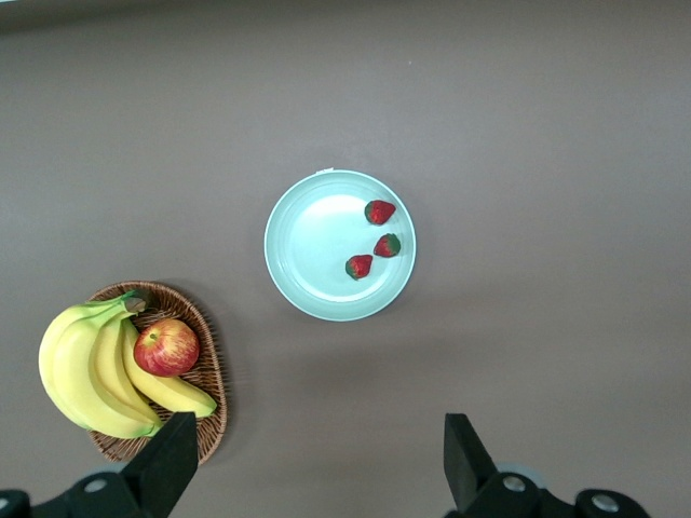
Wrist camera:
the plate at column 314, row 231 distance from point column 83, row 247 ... 32.9 centimeters.
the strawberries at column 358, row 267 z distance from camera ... 54.5 centimeters.
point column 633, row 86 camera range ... 53.5 centimeters.
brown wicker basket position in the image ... column 207, row 368
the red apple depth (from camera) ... 51.5 centimeters.
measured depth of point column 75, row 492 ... 10.1 centimeters.
